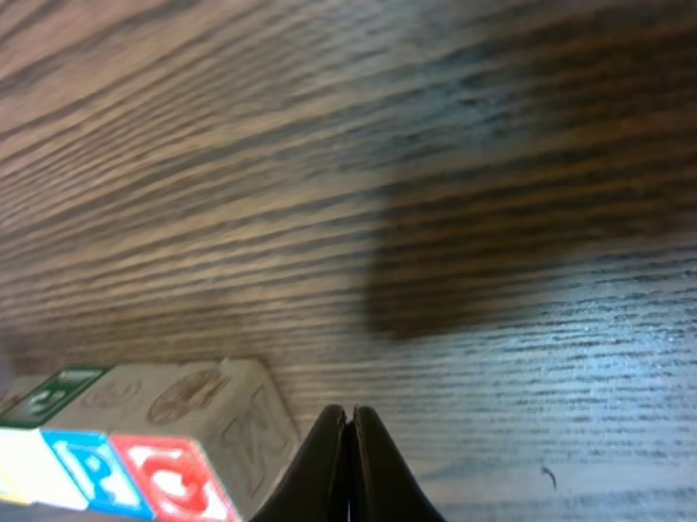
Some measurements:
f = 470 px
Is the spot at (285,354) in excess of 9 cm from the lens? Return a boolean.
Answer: True
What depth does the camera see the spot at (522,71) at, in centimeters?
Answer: Maybe 7.5 cm.
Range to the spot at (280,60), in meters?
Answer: It's about 0.088 m away.
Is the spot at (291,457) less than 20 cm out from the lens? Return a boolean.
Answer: True
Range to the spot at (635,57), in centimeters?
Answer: Around 6.8 cm.
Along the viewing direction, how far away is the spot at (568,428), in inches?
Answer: About 4.0 in from the camera.
